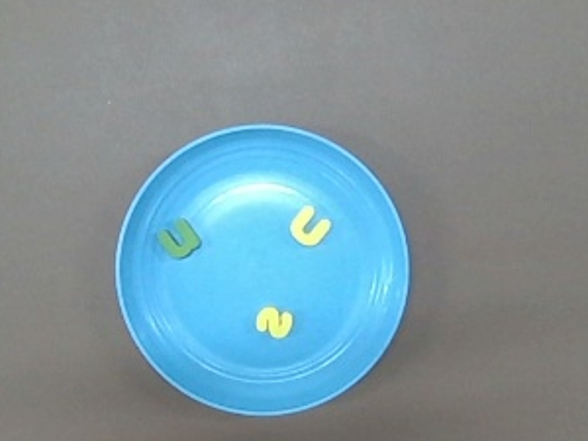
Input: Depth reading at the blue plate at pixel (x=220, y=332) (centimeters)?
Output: About 52.8 cm
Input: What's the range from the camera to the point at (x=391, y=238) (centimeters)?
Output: About 51.4 cm
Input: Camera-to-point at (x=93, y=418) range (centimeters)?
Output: About 53.5 cm
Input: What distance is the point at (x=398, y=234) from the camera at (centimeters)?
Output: About 50.9 cm
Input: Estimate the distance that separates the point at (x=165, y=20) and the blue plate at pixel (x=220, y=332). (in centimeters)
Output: About 21.5 cm
